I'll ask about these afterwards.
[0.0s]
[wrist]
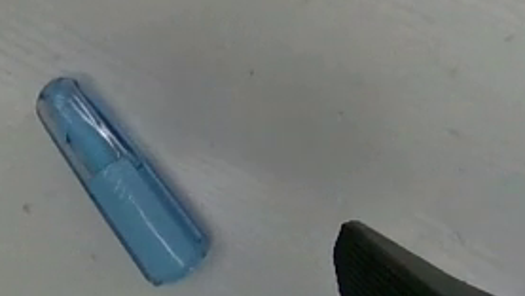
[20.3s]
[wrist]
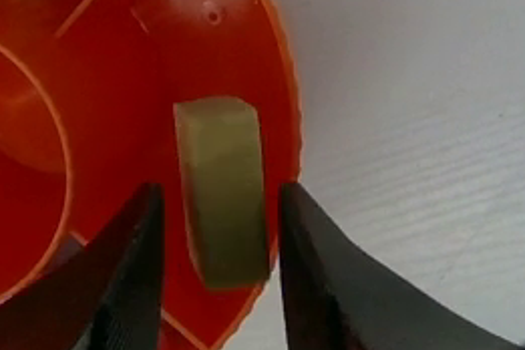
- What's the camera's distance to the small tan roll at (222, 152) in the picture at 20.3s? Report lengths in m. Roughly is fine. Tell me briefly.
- Around 0.14 metres.
